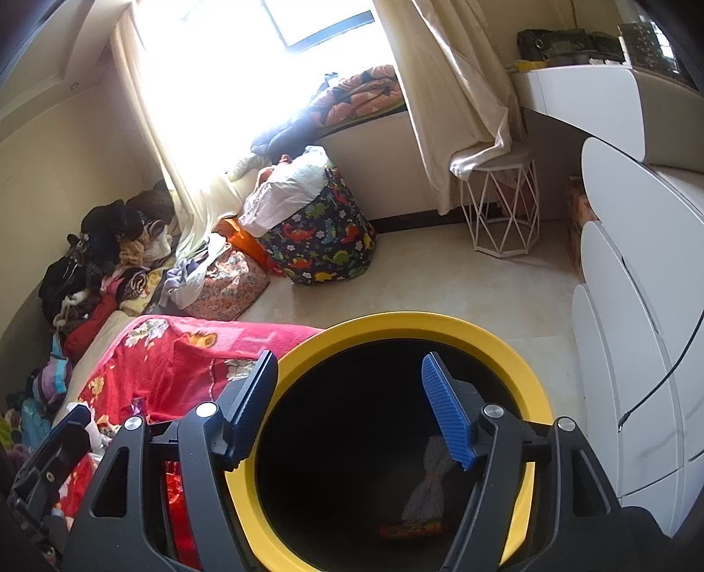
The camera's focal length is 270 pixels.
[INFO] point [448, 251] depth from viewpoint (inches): 47
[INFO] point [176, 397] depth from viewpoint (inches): 13
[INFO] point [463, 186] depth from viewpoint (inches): 40
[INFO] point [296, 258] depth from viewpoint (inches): 48
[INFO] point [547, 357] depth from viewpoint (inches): 24
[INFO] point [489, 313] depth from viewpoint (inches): 33
